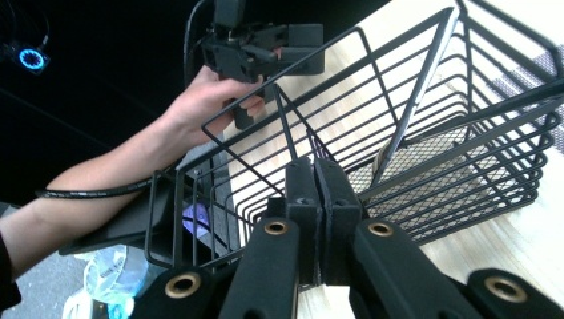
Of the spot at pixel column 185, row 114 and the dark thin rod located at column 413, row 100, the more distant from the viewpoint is the spot at pixel column 185, row 114.
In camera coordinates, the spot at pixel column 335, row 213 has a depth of 3.0 inches.
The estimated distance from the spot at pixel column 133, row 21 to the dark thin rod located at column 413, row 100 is 40.5 inches.
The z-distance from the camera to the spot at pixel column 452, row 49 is 11.6 inches.
